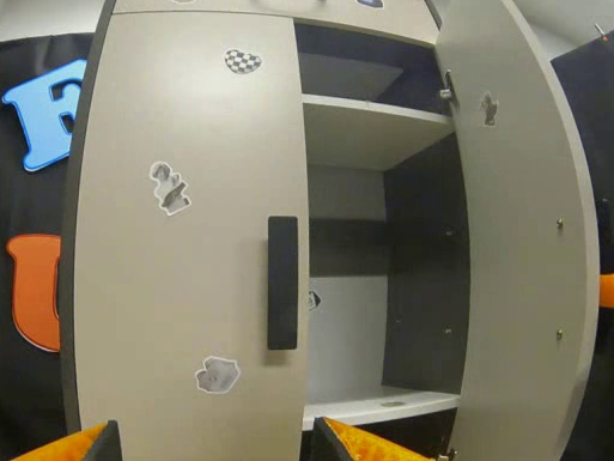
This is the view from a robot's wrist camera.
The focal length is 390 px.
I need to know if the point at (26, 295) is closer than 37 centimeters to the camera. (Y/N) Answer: N
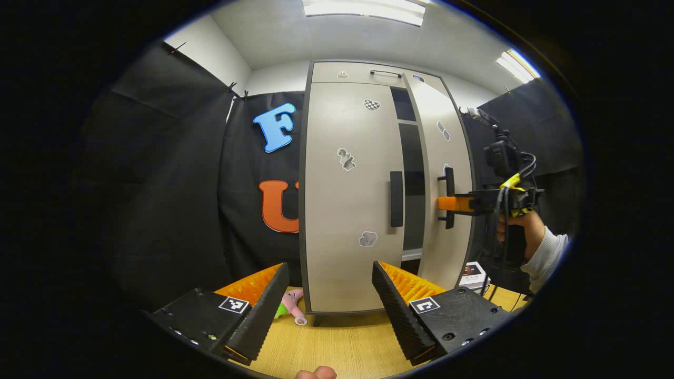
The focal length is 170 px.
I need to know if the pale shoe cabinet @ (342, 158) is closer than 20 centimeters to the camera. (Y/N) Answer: N
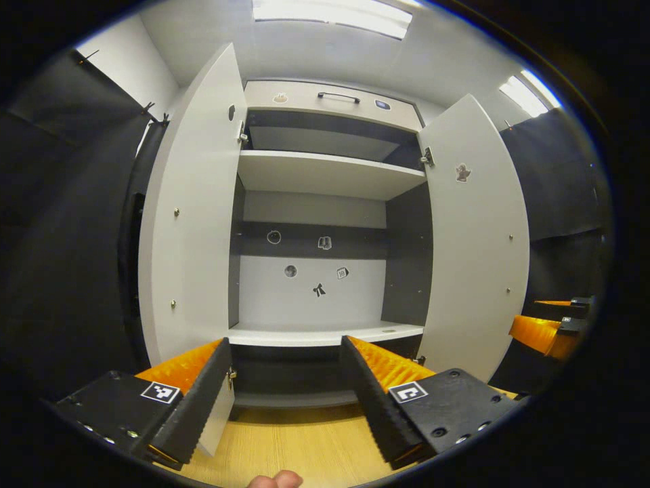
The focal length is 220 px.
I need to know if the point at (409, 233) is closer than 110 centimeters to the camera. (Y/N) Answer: Y
